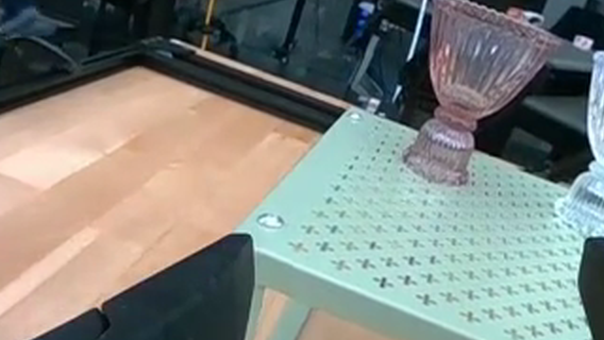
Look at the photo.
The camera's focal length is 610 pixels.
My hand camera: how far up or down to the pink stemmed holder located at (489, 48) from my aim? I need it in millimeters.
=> up: 4
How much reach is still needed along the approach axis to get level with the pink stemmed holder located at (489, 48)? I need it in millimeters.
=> 198
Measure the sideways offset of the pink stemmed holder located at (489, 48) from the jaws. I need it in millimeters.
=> right: 52
